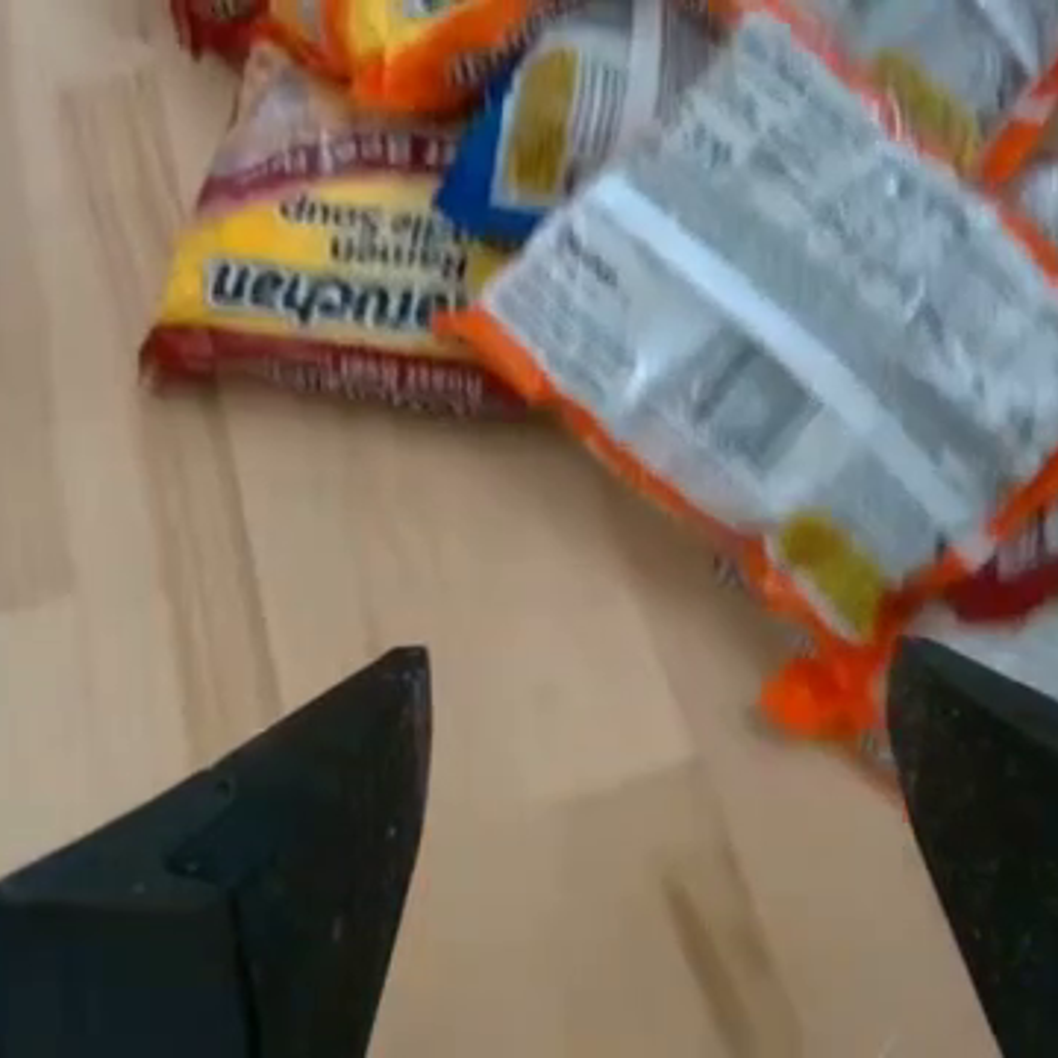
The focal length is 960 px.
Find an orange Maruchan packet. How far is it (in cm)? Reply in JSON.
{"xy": [803, 333], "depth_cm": 20.5}
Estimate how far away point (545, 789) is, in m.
0.226
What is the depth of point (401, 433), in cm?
26.3
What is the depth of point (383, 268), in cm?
24.9
